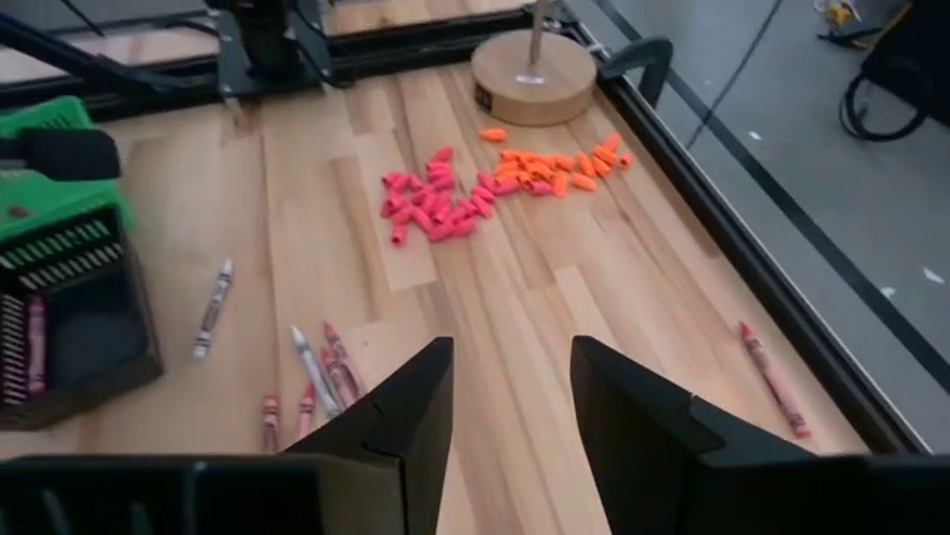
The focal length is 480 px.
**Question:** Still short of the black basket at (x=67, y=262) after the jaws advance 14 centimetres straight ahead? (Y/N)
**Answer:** Y

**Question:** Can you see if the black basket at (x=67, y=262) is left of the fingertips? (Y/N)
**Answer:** Y

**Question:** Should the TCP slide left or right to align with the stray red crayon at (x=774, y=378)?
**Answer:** right

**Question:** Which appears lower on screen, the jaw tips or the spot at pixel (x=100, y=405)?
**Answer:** the spot at pixel (x=100, y=405)

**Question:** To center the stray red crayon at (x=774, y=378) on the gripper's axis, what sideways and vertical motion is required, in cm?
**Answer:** 21.7 centimetres to the right and 14.5 centimetres down

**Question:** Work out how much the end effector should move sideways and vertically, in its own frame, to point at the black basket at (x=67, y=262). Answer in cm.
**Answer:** 34.0 centimetres to the left and 7.4 centimetres down

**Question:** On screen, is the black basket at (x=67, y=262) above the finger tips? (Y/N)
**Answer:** Y

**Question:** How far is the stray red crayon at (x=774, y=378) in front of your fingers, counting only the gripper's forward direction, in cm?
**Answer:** 21.2 centimetres

